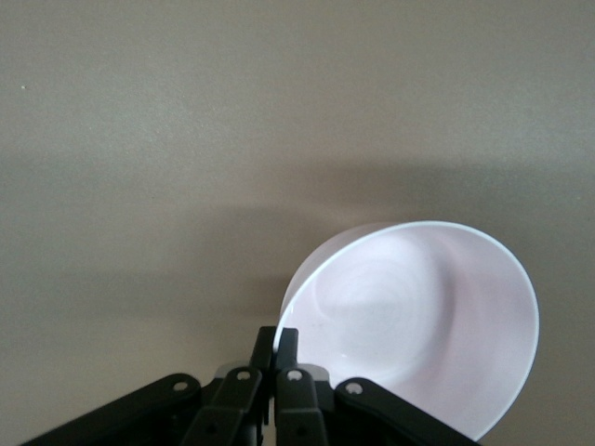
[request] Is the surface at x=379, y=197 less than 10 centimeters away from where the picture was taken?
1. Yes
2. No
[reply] 2
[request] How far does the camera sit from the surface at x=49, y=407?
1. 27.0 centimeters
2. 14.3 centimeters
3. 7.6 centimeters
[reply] 1
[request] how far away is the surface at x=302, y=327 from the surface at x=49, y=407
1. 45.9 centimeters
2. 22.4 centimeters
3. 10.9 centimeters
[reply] 2
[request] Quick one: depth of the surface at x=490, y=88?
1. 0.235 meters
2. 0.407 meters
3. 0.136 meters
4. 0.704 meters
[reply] 1
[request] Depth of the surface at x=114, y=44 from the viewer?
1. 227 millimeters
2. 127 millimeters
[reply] 1
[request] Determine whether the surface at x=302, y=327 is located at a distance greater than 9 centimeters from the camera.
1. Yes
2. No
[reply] 1
